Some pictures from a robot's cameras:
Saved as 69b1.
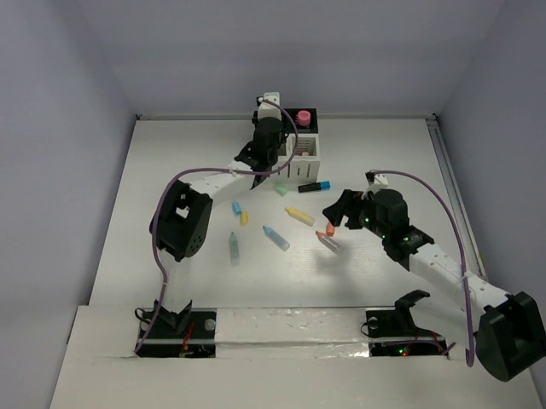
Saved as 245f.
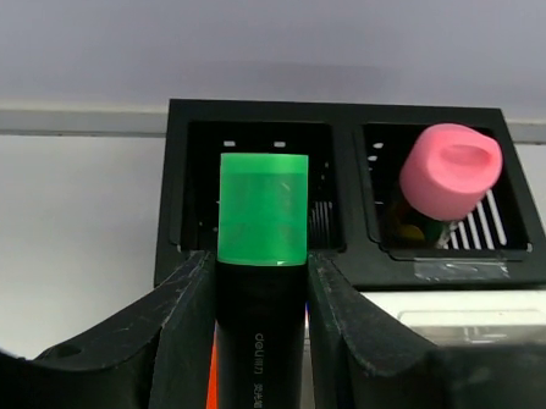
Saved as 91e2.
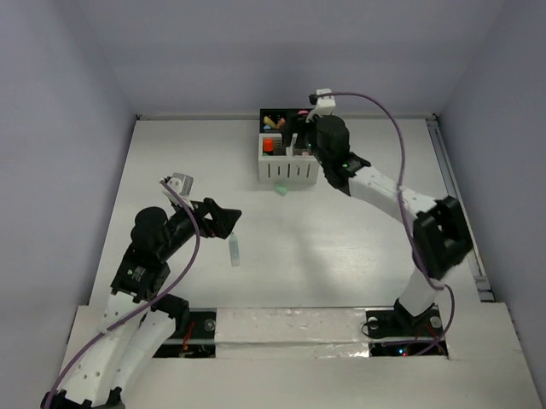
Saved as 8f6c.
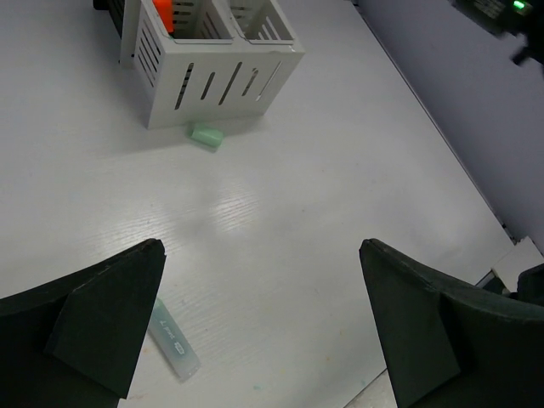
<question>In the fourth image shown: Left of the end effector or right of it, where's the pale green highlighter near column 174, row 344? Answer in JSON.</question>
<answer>{"value": "left"}</answer>
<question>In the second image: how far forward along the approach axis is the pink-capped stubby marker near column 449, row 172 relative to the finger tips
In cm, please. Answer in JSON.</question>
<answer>{"value_cm": 7.2}</answer>
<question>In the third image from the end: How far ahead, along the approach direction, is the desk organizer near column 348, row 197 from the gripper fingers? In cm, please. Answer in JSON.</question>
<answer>{"value_cm": 7.0}</answer>
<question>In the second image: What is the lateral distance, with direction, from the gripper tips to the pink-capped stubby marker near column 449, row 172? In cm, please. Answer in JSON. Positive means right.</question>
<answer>{"right_cm": 8.5}</answer>
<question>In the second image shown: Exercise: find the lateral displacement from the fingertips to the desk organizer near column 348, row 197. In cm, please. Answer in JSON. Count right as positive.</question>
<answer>{"right_cm": 3.9}</answer>
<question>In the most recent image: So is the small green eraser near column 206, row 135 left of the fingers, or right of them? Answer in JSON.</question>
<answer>{"value": "left"}</answer>
